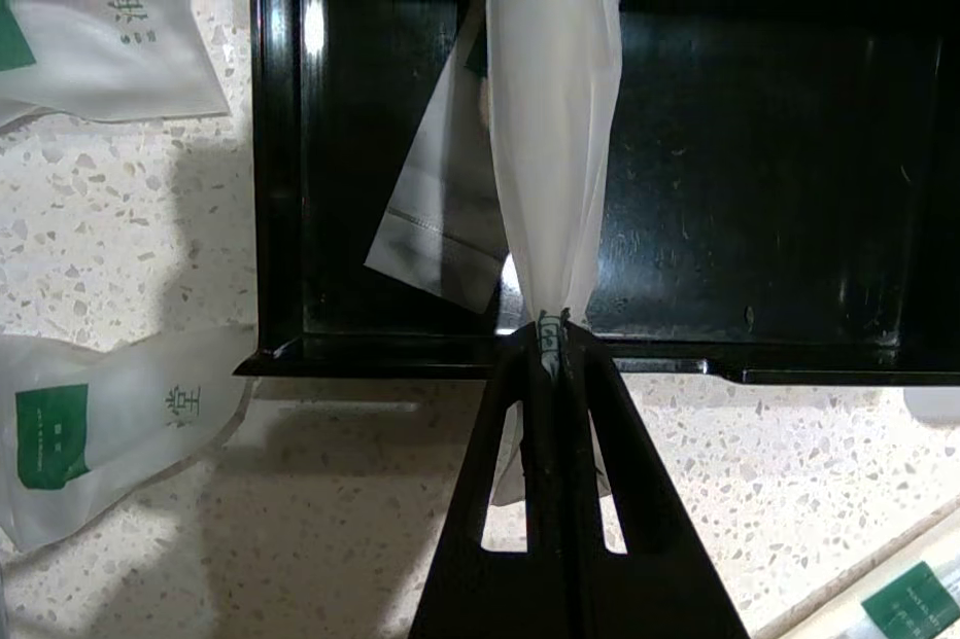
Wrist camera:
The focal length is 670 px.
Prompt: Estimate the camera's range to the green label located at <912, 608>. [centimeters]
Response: 24.1 centimeters

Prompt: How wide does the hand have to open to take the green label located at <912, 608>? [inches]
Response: 1.1 inches

